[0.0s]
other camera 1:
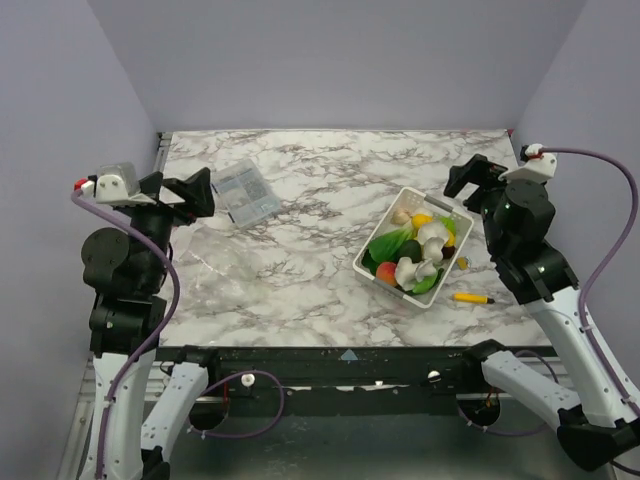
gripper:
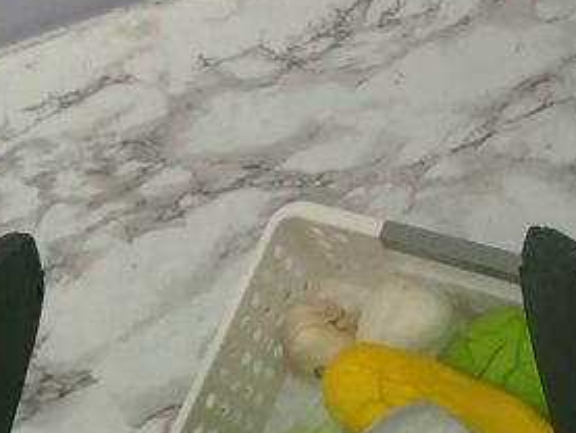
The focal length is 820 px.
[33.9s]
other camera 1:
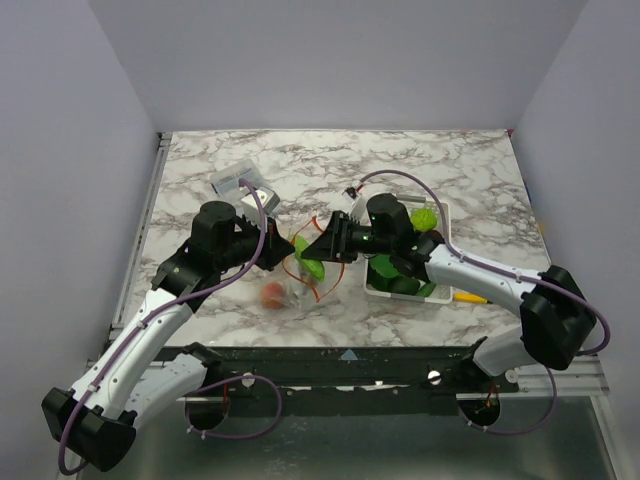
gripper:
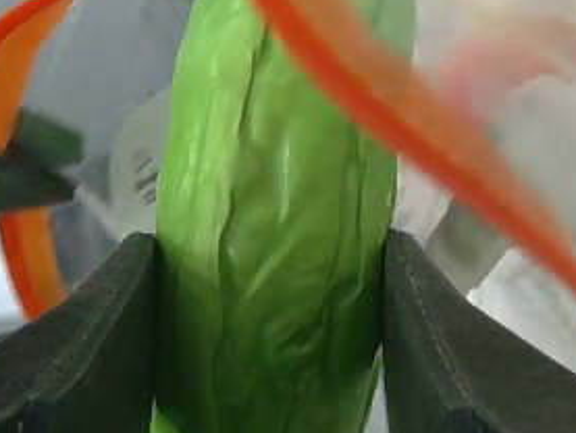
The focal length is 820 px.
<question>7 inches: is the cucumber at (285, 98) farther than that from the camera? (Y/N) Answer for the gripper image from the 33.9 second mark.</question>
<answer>N</answer>
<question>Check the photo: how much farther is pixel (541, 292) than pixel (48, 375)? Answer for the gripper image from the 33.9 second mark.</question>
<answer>It's 10.0 inches deeper.</answer>
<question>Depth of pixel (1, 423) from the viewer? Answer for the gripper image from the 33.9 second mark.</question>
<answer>Close to 2.7 inches.</answer>
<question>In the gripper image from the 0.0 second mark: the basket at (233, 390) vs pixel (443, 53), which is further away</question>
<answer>I'd go with pixel (443, 53).</answer>
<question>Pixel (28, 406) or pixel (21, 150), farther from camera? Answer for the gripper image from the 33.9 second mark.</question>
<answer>Pixel (21, 150), by depth.</answer>
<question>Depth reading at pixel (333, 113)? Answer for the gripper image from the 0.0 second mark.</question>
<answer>Close to 23.2 inches.</answer>
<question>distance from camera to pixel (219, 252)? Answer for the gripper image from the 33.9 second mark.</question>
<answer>About 5.1 inches from the camera.</answer>
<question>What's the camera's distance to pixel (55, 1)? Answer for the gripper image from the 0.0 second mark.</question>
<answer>About 28.1 inches.</answer>
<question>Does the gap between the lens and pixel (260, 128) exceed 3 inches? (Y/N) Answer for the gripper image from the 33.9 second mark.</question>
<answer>Y</answer>
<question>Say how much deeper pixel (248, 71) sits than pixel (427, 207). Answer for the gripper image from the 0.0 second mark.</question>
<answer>Just about 4.1 inches.</answer>
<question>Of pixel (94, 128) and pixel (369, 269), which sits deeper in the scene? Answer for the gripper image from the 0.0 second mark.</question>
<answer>The more distant is pixel (94, 128).</answer>
